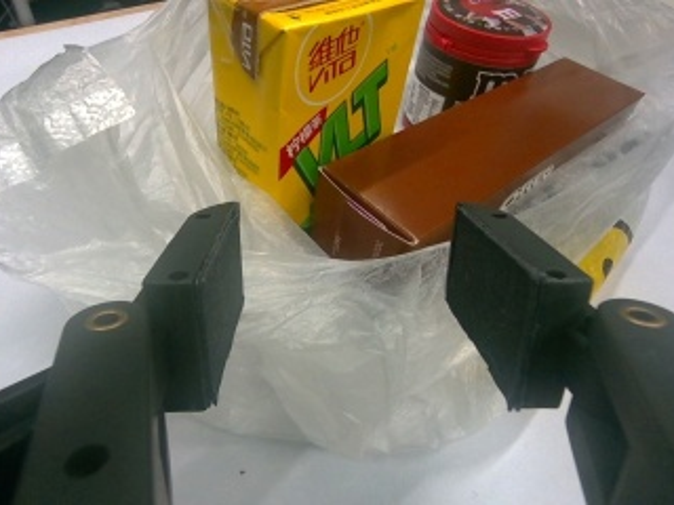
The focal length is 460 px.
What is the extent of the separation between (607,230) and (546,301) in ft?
0.51

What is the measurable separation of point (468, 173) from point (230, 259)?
0.380 ft

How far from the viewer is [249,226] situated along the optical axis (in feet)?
0.55

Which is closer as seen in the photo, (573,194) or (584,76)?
(573,194)

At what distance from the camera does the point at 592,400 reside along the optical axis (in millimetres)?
75

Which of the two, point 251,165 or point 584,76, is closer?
point 251,165

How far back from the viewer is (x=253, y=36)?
0.14m

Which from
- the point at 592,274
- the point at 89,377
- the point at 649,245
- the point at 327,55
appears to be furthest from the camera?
the point at 649,245

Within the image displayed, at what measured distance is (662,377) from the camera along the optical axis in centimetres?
6.4

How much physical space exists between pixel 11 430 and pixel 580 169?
23.3 cm

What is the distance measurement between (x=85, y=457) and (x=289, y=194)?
13.2 cm

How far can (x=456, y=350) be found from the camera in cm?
16.5

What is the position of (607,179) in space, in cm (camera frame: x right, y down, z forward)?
(12.6, -3.4, 21.8)

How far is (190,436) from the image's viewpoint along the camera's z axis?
0.15 metres

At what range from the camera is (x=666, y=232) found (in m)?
0.26

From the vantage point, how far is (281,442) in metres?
0.16

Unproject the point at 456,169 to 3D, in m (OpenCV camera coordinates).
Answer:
(0.046, -0.032, 0.180)

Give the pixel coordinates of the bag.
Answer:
(85, 211)
